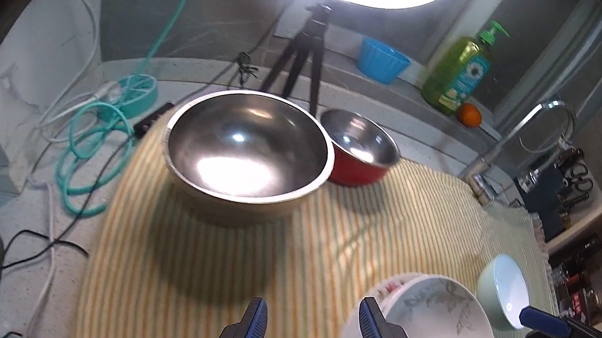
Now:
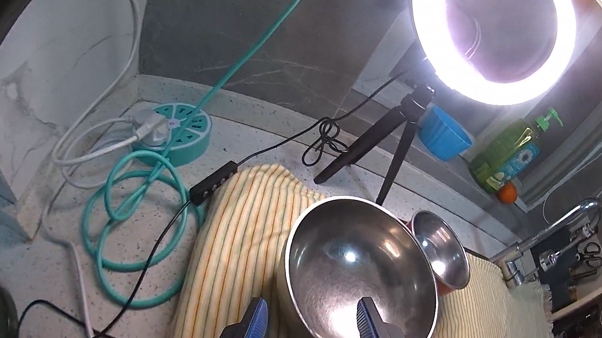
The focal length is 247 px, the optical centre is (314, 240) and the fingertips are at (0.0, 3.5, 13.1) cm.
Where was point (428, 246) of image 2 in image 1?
[349, 140]
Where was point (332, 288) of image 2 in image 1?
[223, 161]
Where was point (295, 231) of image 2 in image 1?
[174, 126]
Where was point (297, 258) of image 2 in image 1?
[184, 147]
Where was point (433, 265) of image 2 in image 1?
[351, 150]
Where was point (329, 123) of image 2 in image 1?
[243, 57]
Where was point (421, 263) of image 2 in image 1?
[312, 132]
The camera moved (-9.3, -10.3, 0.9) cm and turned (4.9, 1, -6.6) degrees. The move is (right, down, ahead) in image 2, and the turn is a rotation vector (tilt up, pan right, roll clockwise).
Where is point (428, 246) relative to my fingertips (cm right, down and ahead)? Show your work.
Match in image 1: (349, 140)
Lens distortion: too large to triangulate
Depth by eye: about 30.7 cm
Right of the camera: about 15.5 cm
Down from the camera: about 0.8 cm
From the fingertips = (right, down, depth) - fingertips = (15.5, 0.8, 30.7) - (0.0, 3.5, 13.1) = (15.5, -2.7, 17.6) cm
If I closed now, would that point be between the fingertips? no
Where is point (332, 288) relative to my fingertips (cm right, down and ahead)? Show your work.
Match in image 1: (223, 161)
Lens distortion: too large to triangulate
Depth by eye: about 19.5 cm
Right of the camera = (x - centre x) * depth / focal length = (332 - 314) * 19.5 / 247 = 1.4 cm
Down from the camera = (y - centre y) * depth / focal length = (288 - 240) * 19.5 / 247 = 3.8 cm
From the fingertips = (right, down, depth) - fingertips = (1.4, 3.8, 19.5) - (0.0, 3.5, 13.1) = (1.4, 0.3, 6.4) cm
If I closed now, would that point be between the fingertips? no
